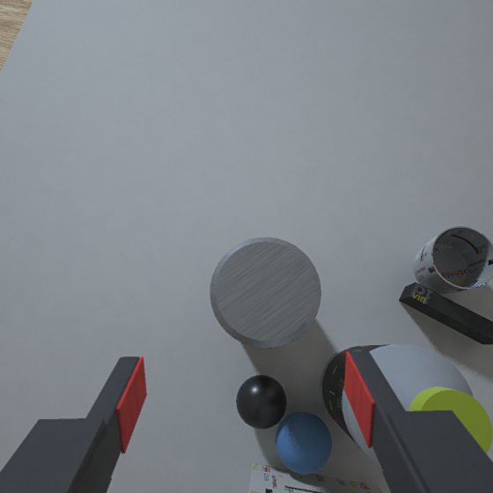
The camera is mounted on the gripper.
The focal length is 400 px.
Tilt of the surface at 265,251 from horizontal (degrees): 0
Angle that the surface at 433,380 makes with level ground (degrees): 58
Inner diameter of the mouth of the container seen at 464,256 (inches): 1.9
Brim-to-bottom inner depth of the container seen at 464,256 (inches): 1.6
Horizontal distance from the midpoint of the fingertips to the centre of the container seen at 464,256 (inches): 7.0
